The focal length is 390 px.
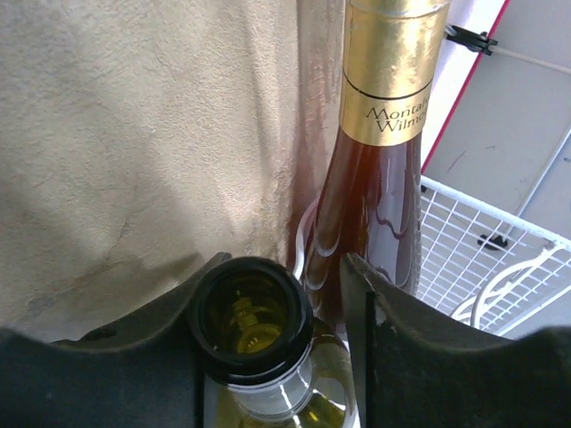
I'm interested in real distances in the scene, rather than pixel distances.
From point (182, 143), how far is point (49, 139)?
3.9 centimetres

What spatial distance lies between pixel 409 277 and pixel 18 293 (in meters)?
0.172

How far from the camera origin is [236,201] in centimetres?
15.7

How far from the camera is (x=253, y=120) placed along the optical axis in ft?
0.454

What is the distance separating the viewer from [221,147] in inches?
5.10

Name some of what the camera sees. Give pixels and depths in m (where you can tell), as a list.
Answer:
- rack (486, 257)
- amber bottle (370, 213): 0.162 m

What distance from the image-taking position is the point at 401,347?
6.8 centimetres

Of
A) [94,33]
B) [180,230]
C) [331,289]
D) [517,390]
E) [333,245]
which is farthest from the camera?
[331,289]

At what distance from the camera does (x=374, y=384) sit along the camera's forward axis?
0.088 m

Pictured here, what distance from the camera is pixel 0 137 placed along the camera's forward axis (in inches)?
2.73

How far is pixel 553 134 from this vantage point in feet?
1.004

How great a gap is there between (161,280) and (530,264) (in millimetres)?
182

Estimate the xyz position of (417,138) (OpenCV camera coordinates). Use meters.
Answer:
(0.047, -0.027, 0.138)

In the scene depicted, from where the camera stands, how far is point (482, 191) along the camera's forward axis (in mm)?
362

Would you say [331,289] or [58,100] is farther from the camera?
[331,289]

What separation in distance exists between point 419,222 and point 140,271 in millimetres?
126

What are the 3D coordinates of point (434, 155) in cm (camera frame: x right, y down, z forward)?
(16.2, -6.4, 42.3)

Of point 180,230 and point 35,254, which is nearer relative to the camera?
point 35,254
